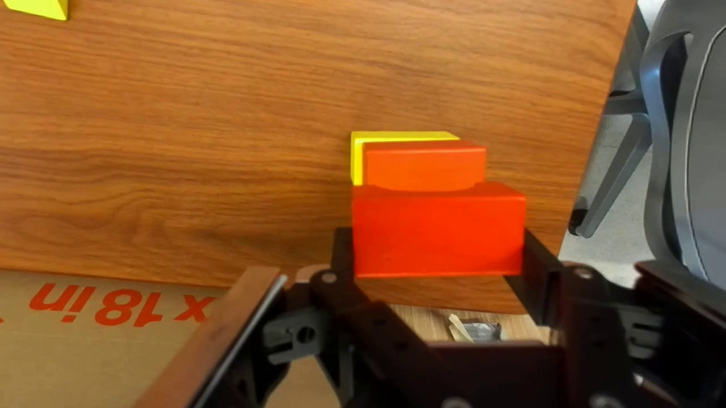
the plain orange block seen at (x=427, y=233) grasp width: 3.1 cm.
the plain orange block seen at (x=427, y=233) overall length: 6.1 cm.
